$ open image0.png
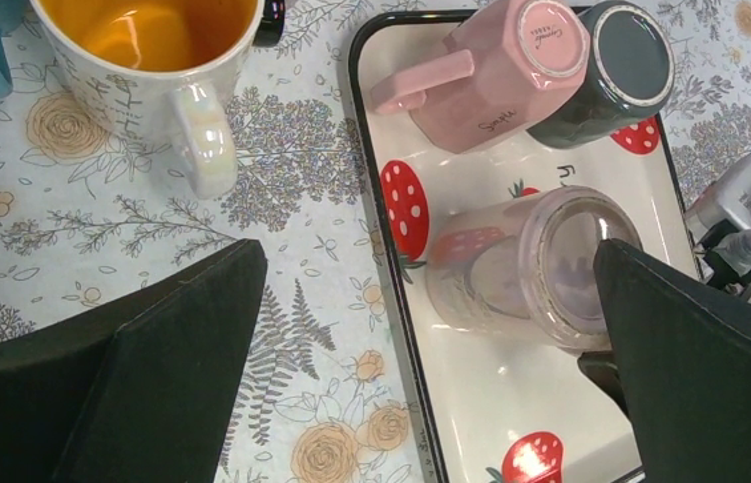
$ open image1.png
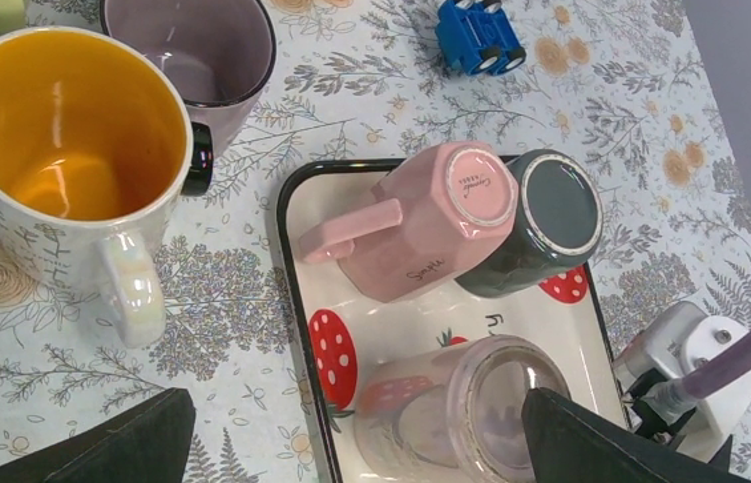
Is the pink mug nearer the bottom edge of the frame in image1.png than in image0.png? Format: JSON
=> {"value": "yes"}
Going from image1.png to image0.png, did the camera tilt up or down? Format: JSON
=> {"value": "down"}
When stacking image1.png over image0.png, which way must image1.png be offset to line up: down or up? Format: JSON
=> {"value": "up"}
